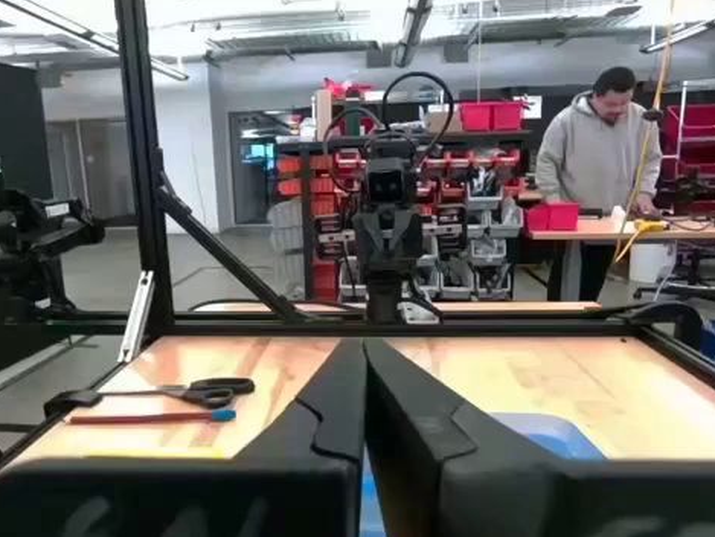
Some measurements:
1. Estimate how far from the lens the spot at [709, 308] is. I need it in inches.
The camera is 137.2 inches from the spot at [709, 308].
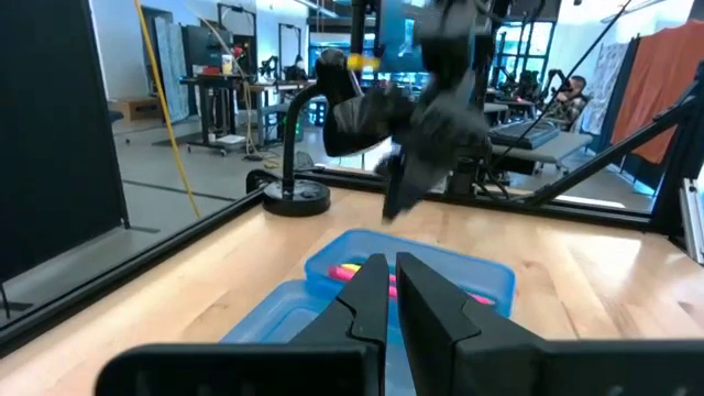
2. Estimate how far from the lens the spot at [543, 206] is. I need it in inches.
The camera is 29.2 inches from the spot at [543, 206].
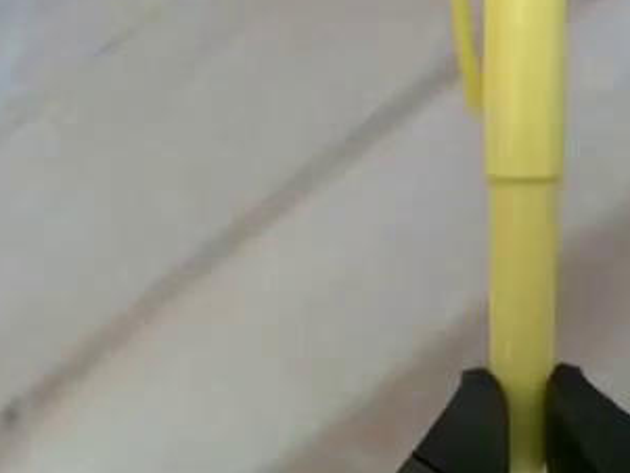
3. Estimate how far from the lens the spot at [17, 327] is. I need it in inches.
The camera is 6.7 inches from the spot at [17, 327].
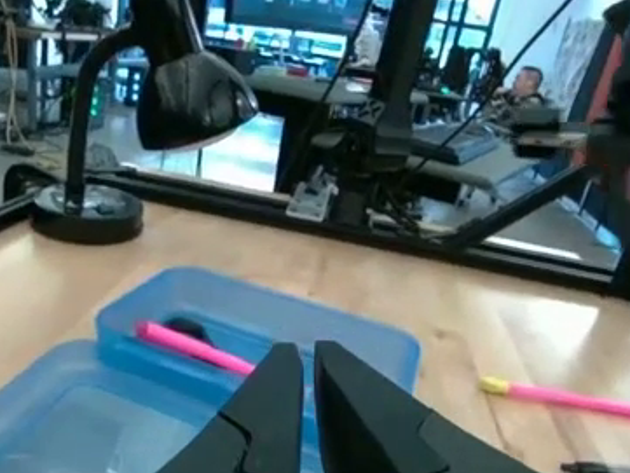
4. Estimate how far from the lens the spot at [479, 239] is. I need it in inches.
The camera is 32.1 inches from the spot at [479, 239].
